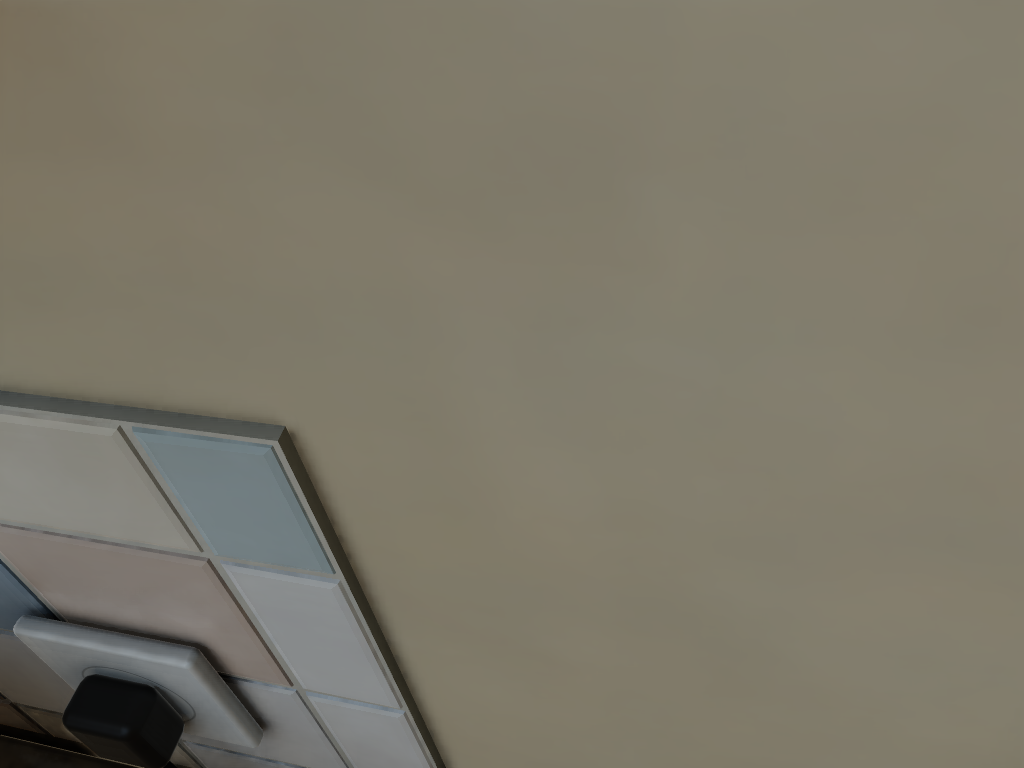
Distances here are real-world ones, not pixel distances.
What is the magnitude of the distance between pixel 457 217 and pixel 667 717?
223mm

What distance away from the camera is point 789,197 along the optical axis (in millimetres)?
165

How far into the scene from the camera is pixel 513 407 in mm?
228

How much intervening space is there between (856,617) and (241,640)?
22.4cm

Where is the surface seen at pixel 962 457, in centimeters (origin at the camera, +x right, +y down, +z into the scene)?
(9.5, 1.5, 20.3)

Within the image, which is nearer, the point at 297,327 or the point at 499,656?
the point at 297,327

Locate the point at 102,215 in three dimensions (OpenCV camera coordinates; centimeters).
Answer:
(-9.0, -3.7, 21.2)

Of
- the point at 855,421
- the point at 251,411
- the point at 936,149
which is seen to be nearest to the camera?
the point at 936,149

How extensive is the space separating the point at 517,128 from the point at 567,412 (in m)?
0.077

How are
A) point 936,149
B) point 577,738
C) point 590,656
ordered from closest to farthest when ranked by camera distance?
point 936,149 → point 590,656 → point 577,738

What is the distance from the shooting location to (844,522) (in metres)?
0.230

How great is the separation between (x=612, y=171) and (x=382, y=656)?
232 mm

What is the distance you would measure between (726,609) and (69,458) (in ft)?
0.648

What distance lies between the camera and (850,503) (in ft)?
0.734

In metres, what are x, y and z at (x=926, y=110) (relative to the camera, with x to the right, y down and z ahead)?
(0.063, -0.042, 0.147)

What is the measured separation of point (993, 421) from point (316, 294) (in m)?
0.144

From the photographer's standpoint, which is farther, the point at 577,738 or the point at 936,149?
the point at 577,738

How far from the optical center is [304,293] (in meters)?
0.215

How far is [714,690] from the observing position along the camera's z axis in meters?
0.314

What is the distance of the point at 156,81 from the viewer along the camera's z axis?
0.180 m

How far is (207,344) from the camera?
0.239 meters

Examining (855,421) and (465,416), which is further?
(465,416)

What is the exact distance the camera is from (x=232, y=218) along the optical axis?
0.666ft
